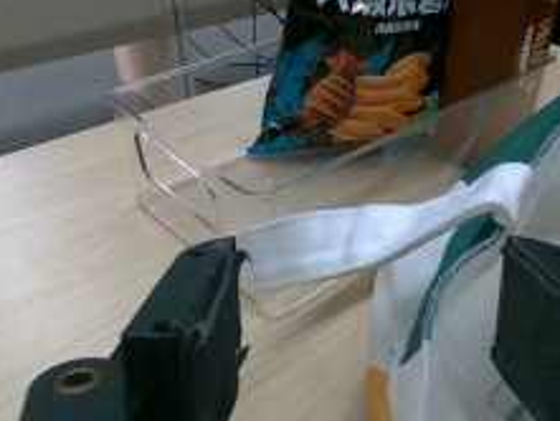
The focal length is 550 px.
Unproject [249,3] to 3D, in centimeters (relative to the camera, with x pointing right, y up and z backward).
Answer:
(-8.7, 61.6, -168.6)

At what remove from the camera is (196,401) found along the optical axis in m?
0.07

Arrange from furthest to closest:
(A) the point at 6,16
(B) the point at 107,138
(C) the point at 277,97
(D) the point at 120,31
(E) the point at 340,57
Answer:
1. (D) the point at 120,31
2. (A) the point at 6,16
3. (B) the point at 107,138
4. (C) the point at 277,97
5. (E) the point at 340,57

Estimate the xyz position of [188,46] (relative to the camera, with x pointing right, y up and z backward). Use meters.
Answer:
(-0.260, 0.471, -1.638)

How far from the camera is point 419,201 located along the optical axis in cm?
35.4

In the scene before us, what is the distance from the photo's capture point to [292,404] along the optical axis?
24.1 cm

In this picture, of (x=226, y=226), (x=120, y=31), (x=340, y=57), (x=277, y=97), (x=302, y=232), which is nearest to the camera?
(x=302, y=232)

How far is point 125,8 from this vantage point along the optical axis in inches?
59.24

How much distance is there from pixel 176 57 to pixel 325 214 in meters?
1.57

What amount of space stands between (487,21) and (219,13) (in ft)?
4.72

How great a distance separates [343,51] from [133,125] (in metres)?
0.14

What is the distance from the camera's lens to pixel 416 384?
10.8cm

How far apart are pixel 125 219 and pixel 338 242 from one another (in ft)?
0.73

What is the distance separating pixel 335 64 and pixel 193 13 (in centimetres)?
137.3

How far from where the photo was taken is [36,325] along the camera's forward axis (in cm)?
29.0

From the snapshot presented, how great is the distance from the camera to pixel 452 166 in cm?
35.5

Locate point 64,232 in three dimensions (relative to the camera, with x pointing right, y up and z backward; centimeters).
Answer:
(-13.3, -1.4, -35.4)

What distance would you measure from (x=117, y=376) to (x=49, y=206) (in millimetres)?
338

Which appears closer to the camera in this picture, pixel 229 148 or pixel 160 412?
pixel 160 412

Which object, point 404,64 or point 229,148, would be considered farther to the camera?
point 229,148

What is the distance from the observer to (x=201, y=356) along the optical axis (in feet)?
0.24

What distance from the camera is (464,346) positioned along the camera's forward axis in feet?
0.73

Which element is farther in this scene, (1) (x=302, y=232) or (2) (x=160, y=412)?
(1) (x=302, y=232)
